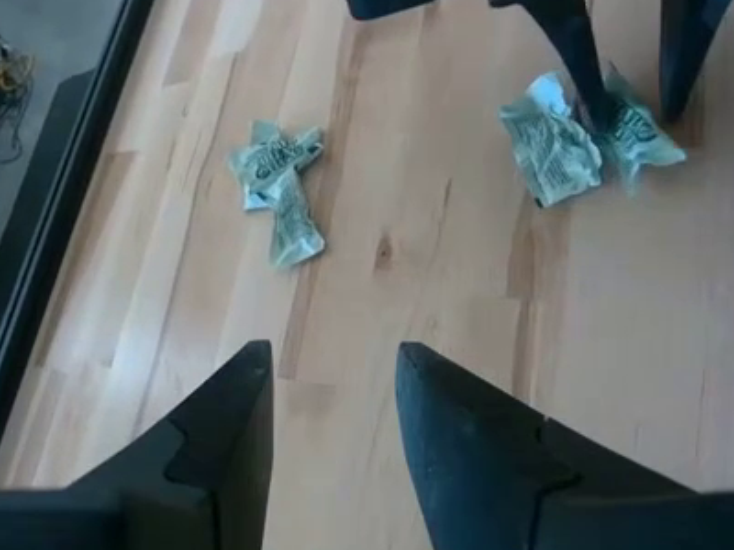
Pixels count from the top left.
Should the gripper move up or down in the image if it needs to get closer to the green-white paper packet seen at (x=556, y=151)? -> Up
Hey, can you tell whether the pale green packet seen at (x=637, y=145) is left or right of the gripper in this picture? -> Right
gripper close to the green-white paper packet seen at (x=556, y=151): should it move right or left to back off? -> Left
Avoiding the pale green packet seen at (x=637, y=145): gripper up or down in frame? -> Down
